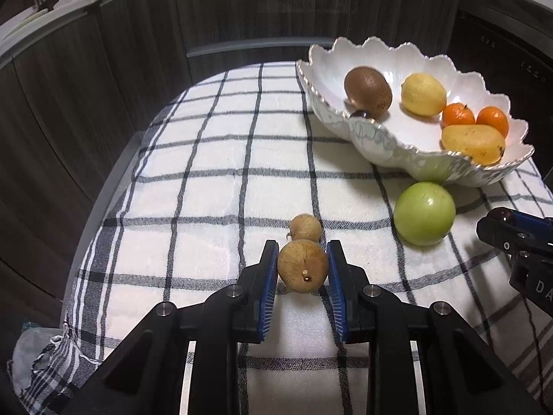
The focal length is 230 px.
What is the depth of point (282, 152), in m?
0.23
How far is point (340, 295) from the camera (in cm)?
7.9
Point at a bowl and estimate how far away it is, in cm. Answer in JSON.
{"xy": [393, 139], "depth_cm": 14.6}
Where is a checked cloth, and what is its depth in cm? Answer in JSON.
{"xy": [238, 156], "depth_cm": 22.4}
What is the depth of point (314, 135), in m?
0.25
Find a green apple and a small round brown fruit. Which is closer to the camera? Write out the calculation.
Green apple: pixel (424, 211), depth ≈ 14.2 cm
Small round brown fruit: pixel (301, 261), depth ≈ 10.2 cm
Compare the depths: 10.2 < 14.2
Closer: small round brown fruit
